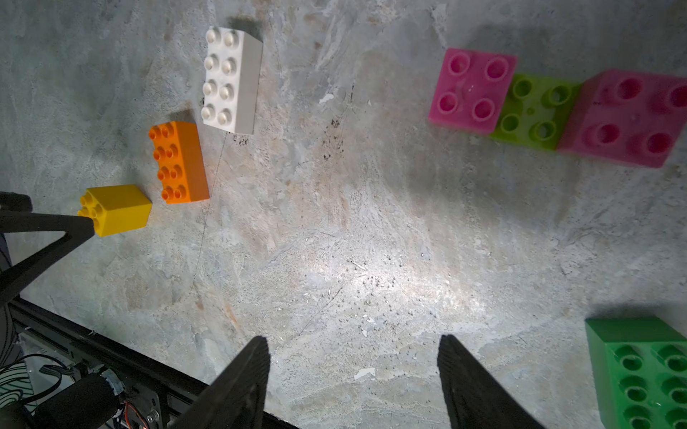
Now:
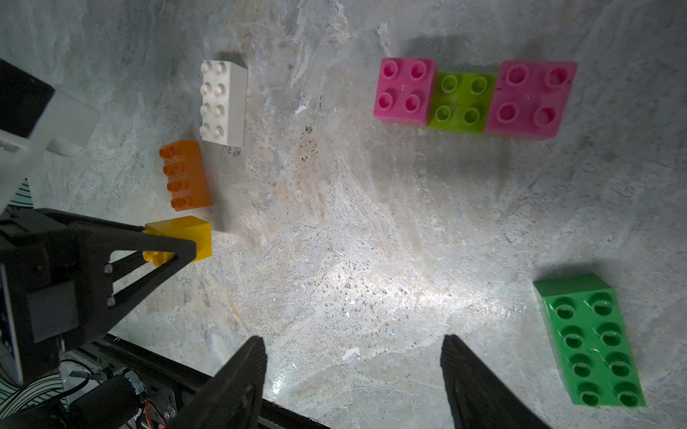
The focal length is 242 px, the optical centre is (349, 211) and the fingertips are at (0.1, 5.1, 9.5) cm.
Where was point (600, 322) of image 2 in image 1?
[668, 375]
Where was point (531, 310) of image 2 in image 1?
[578, 348]
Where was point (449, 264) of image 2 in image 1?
[490, 291]
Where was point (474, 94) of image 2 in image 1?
[554, 105]
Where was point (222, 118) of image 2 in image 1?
[230, 100]
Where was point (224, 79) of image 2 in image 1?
[236, 52]
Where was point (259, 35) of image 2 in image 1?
[280, 2]
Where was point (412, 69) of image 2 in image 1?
[489, 67]
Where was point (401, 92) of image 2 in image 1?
[468, 93]
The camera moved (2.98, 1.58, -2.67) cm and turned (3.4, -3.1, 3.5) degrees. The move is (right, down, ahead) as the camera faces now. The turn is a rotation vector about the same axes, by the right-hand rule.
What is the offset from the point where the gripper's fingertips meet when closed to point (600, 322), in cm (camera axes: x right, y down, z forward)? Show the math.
In image 1: (668, 375)
Lens distortion: small
With the camera's turn undone = (668, 375) rotated by (-3.4, 3.1, -3.5) degrees = (734, 388)
Shift in x = 734 - 600 = 134 px
Pixels from centre = 734 - 349 = 385 px
Depth = (focal length * move right - pixels from centre * move ahead) / shift = (242 * 2.98 - 385 * (-2.67)) / 134 = (721.16 - (-1027.95)) / 134 = 1749.11 / 134 = 13.1 cm
Right of the camera ≈ 13.6 cm
Down from the camera ≈ 5.6 cm
From the fingertips = (right, down, depth) - fingertips = (13.6, 5.6, 13.1) - (0.1, 5.1, 9.5) = (13.5, 0.5, 3.6) cm
Between the fingers? no
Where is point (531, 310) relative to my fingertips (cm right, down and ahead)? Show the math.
In image 1: (578, 348)
Lens distortion: small
With the camera's turn undone = (578, 348) rotated by (-3.4, 3.1, -3.5) degrees = (623, 360)
Shift in x = 623 - 531 = 92 px
Pixels from centre = 623 - 349 = 274 px
Depth = (focal length * move right - pixels from centre * move ahead) / shift = (242 * 2.98 - 274 * (-2.67)) / 92 = (721.16 - (-731.58)) / 92 = 1452.74 / 92 = 15.8 cm
Right of the camera ≈ 11.9 cm
Down from the camera ≈ 6.1 cm
From the fingertips = (right, down, depth) - fingertips = (11.9, 6.1, 15.8) - (0.1, 5.1, 9.5) = (11.8, 1.0, 6.3) cm
Between the fingers? no
